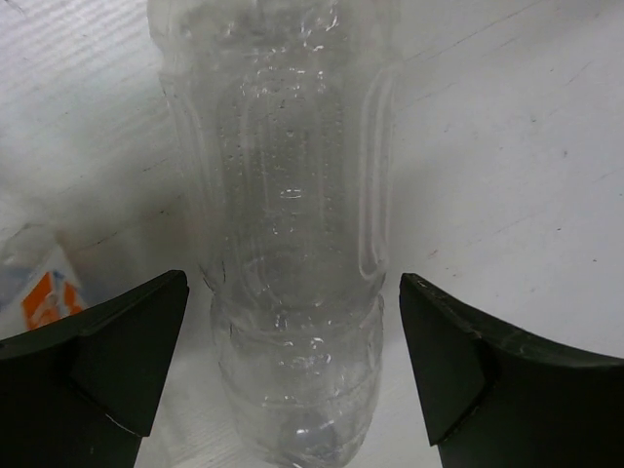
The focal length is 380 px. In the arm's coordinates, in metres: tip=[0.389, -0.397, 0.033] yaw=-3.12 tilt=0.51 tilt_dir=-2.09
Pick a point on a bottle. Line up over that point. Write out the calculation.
Bottle: at (278, 87)
Spot straight below the gripper: (286, 270)
Gap right in the image: about 0.001 m
Gap up in the image: about 0.070 m
Image right, in the arm's axes = (cos(yaw), sin(yaw)) = (cos(-3.12), sin(-3.12)) = (-1.000, -0.022)
Image up, in the arm's axes = (-sin(yaw), cos(yaw)) = (0.022, -1.000)
Move = gap right * image right + gap up * image up = 0.001 * (-1.000, -0.022) + 0.070 * (0.022, -1.000) = (0.001, -0.070) m
Target = tip + move = (0.389, -0.397) + (0.001, -0.070) = (0.390, -0.467) m
Length of the move = sqrt(0.001^2 + (-0.070)^2) = 0.070 m
Already lined up (within 0.02 m)? 0.070 >= 0.02, so no
